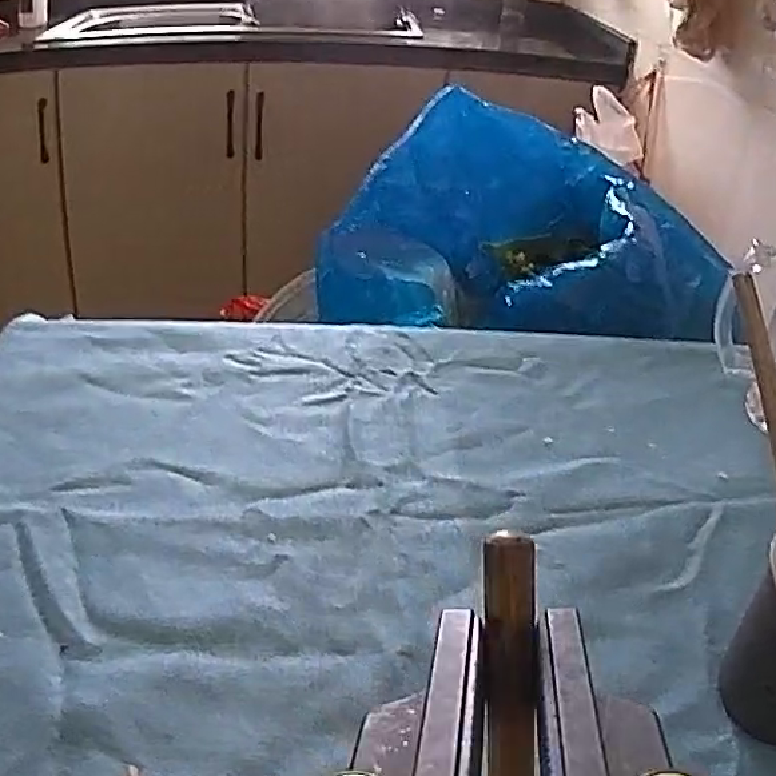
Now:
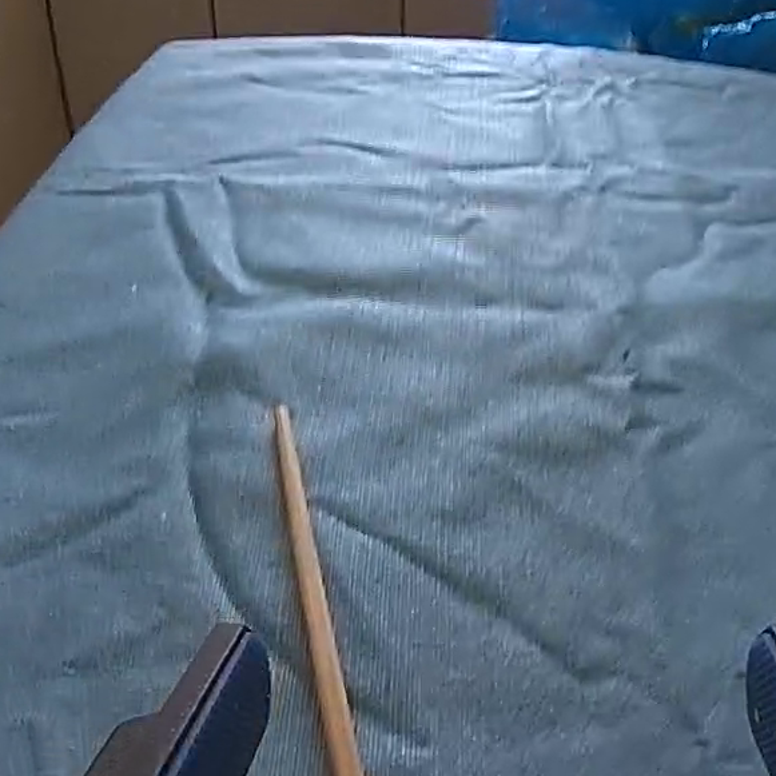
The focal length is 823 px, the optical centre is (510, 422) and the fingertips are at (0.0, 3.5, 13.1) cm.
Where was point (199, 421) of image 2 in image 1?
[69, 775]
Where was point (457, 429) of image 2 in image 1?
out of view
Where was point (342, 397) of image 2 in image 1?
[178, 752]
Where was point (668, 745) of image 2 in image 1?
out of view
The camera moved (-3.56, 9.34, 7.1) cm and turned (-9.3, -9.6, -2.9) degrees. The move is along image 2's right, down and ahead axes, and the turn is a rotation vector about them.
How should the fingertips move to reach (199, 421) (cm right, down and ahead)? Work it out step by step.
Same point in image 1: (69, 775)
Lens distortion: too large to triangulate
Depth by eye ≈ 27.7 cm
Right of the camera ≈ -11.0 cm
Down from the camera ≈ 0.0 cm
Offset = (right, down, depth) - fingertips = (-11.0, 0.0, 27.7) - (0.0, 3.5, 13.1) = (-11.0, -3.5, 14.6) cm
Between the fingers? no
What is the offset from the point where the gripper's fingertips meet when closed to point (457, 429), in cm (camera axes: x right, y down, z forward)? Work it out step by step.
Same point in image 1: out of view, so can't triangulate
Depth by eye ≈ 28.7 cm
Right of the camera = (x - centre x) * depth / focal length = (457 - 510) * 28.7 / 823 = -1.8 cm
Down from the camera = (y - centre y) * depth / focal length = (429 - 422) * 28.7 / 823 = 0.2 cm
Offset = (right, down, depth) - fingertips = (-1.8, 0.2, 28.7) - (0.0, 3.5, 13.1) = (-1.8, -3.3, 15.6) cm
Between the fingers? no
